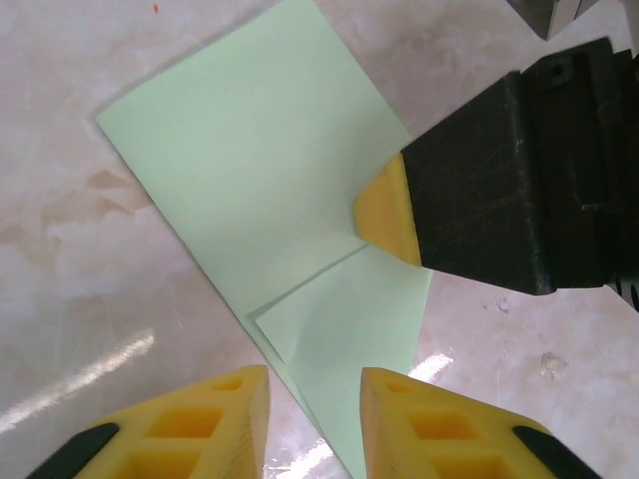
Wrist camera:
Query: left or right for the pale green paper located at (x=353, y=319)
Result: right
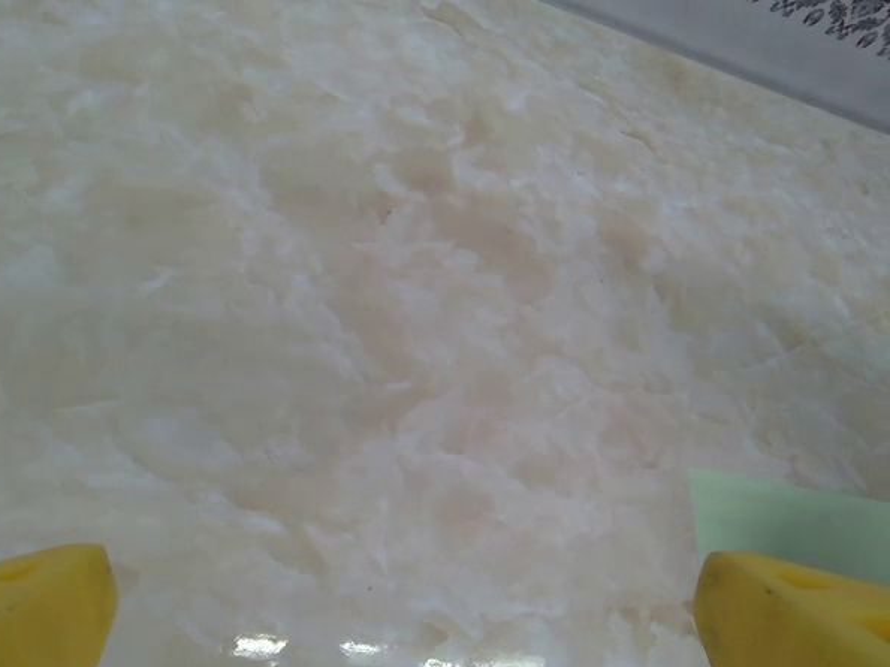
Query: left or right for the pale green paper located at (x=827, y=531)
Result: right
